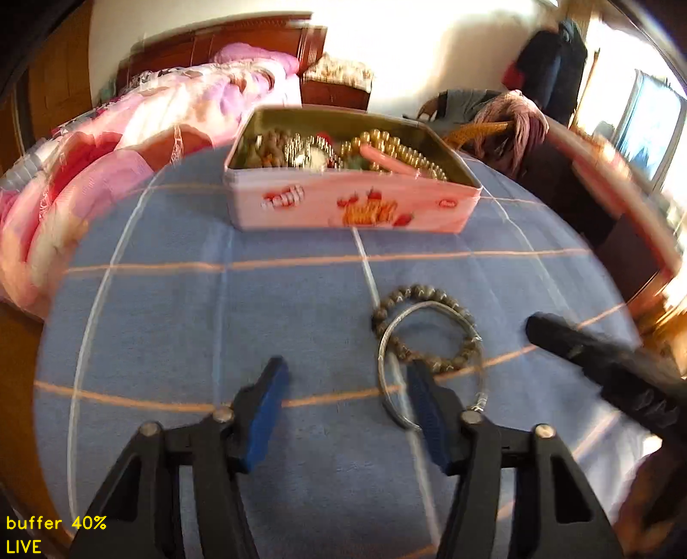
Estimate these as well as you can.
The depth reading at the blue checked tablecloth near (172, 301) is 13 cm.
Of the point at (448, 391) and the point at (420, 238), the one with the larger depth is the point at (420, 238).
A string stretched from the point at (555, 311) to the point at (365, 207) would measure 19 cm.
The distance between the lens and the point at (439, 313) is 16 cm.
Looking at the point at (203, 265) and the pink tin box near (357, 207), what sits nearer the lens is the point at (203, 265).
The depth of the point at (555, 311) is 18 cm.
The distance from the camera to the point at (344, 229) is 19 cm.
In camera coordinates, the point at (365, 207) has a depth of 18 cm.
